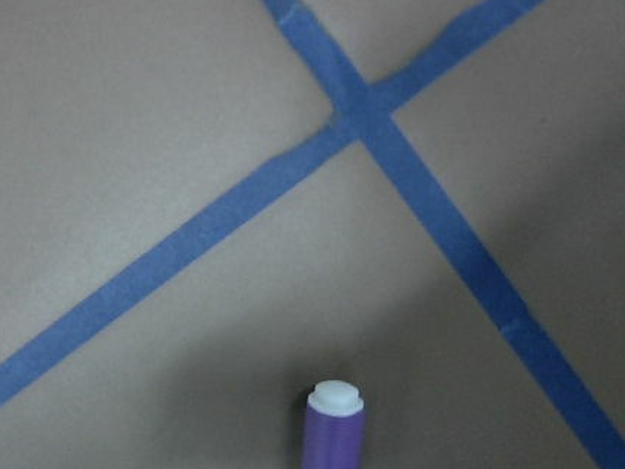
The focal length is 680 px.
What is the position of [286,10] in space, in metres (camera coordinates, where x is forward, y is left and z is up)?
(0.178, 0.007, 0.057)

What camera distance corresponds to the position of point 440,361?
0.188 metres

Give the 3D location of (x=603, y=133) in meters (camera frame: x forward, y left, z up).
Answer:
(0.179, -0.075, 0.026)

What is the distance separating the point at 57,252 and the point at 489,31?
5.11 inches

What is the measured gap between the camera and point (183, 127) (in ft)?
0.601

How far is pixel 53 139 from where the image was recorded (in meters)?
0.185

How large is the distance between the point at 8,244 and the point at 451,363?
0.423 ft

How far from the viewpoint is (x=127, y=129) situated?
184mm

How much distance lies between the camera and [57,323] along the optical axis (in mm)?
191

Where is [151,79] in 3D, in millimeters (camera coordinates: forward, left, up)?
(182, 43, 41)

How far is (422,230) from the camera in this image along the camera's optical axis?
0.184 metres

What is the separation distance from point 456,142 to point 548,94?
0.084 feet

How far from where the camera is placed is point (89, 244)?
188mm

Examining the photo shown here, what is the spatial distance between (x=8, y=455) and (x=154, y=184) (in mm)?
94

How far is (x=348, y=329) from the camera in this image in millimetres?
188

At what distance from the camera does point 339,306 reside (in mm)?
187

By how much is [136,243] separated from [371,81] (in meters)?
0.077

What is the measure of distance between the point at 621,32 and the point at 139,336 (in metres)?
0.150
